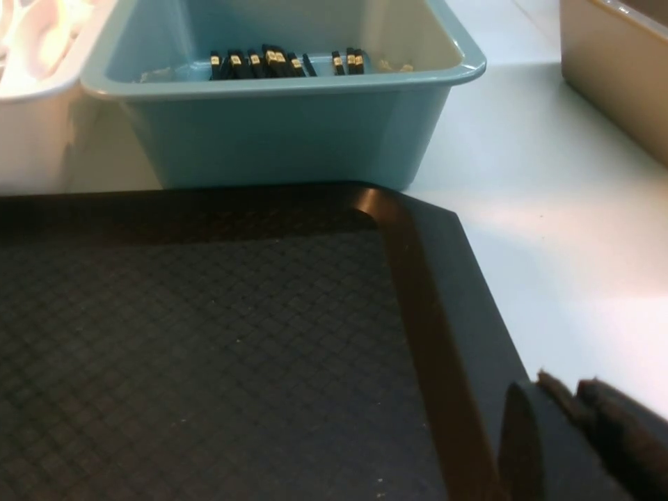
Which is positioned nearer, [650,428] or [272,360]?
[650,428]

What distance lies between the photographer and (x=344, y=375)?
28.8cm

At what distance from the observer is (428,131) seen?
386mm

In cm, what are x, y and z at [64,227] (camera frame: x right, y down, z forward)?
(-16.5, -1.4, 38.7)

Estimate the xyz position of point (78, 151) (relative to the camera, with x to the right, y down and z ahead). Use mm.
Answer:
(-170, -66, 421)

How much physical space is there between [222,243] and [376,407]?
0.150m

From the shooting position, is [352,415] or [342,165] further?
[342,165]

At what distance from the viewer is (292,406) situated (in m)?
0.274

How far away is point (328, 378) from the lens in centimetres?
28.7

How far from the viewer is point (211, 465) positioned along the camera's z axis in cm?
25.1

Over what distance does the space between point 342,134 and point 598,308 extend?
0.173 metres

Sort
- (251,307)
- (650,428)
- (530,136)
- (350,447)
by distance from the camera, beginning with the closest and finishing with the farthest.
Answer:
(650,428) < (350,447) < (251,307) < (530,136)

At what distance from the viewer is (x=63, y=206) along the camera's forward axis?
1.280 ft

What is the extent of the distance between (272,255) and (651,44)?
283 millimetres

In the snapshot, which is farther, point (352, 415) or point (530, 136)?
point (530, 136)

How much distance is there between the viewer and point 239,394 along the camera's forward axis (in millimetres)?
280

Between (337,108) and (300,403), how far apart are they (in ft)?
0.563

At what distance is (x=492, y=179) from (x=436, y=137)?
0.073 metres

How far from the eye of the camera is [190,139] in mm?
371

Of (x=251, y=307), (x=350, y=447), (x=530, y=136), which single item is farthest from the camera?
(x=530, y=136)

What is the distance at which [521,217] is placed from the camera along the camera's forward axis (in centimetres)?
40.7

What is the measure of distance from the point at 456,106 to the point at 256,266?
27.3cm

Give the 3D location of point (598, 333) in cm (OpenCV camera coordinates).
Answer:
(13.4, 4.2, 32.3)
